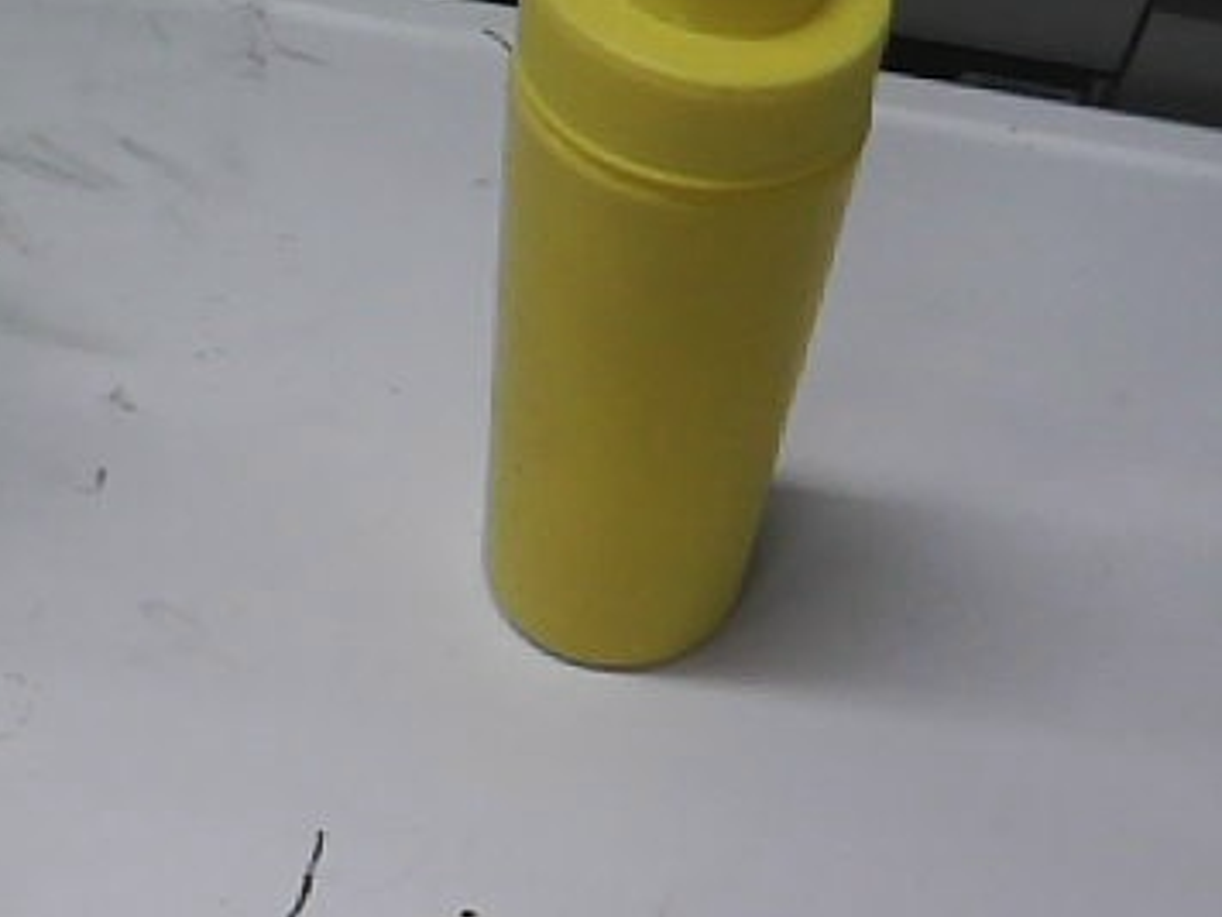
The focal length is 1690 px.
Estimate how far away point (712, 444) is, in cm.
32.9
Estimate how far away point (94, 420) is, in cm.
41.1
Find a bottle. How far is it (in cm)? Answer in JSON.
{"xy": [691, 66], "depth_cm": 25.9}
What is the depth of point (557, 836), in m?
0.37
